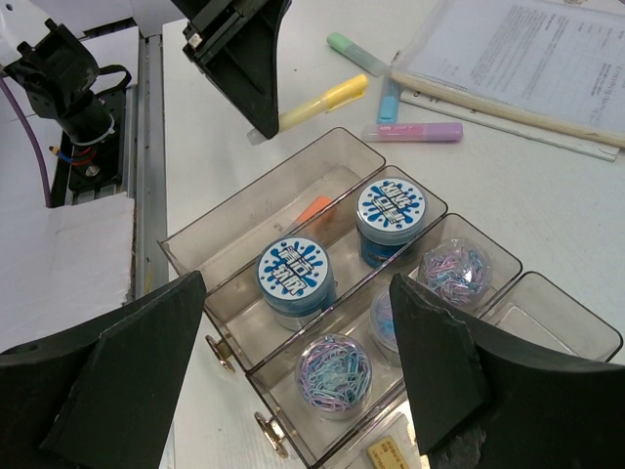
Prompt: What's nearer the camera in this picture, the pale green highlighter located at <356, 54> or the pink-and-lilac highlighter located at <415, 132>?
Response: I'd say the pink-and-lilac highlighter.

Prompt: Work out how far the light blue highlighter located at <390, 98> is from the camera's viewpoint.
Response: Close to 19.6 inches.

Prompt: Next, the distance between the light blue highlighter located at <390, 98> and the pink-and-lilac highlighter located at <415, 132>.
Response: It's about 2.8 inches.

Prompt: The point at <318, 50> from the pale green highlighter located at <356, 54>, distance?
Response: Straight line: 2.9 inches.

